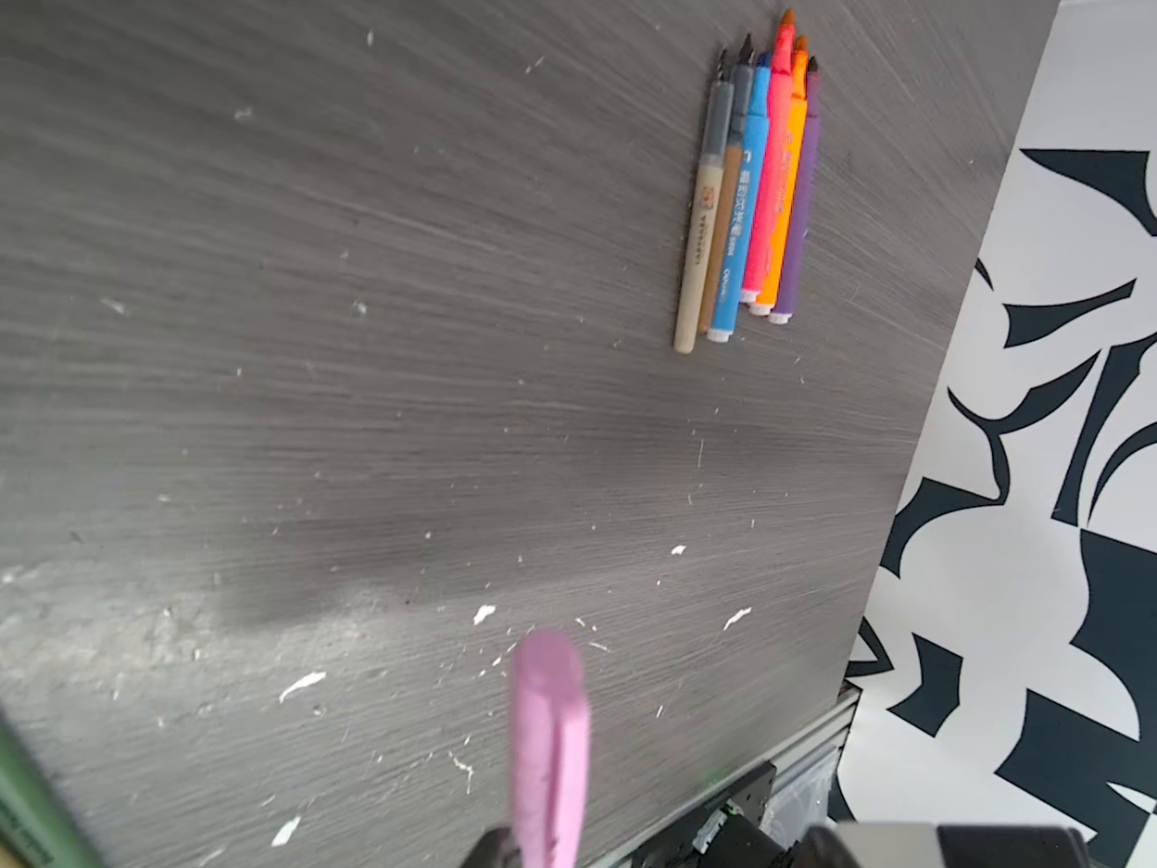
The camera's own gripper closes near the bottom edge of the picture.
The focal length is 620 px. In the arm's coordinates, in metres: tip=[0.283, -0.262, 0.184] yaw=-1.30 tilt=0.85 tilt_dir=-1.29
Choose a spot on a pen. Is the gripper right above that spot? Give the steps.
Pen: at (548, 798)
Where the gripper would land: (543, 777)
Offset right in the picture ≈ 0.001 m
Offset up in the picture ≈ -0.007 m
Picture right, in the arm's axes = (cos(yaw), sin(yaw)) = (cos(-1.30), sin(-1.30)) = (0.267, -0.964)
Picture up, in the arm's axes = (-sin(yaw), cos(yaw)) = (0.964, 0.267)
Move = offset right · picture right + offset up · picture up = 0.001 · (0.267, -0.964) + (-0.007) · (0.964, 0.267) = (-0.006, -0.003) m
New position = tip + move = (0.283, -0.262) + (-0.006, -0.003) = (0.277, -0.265) m
Length of the move = √((-0.006)² + (-0.003)²) = 0.007 m
Lined up (within 0.02 m)? 0.007 < 0.02, so yes
